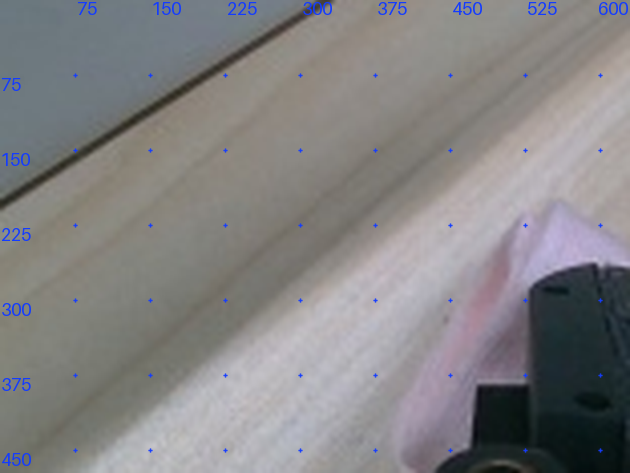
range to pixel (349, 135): 157 mm.
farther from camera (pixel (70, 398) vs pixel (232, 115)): Pixel (232, 115).
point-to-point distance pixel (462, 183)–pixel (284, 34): 45 mm.
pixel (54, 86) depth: 142 mm.
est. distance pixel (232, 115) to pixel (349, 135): 20 mm.
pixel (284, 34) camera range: 170 mm.
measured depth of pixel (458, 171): 153 mm.
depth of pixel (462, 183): 151 mm.
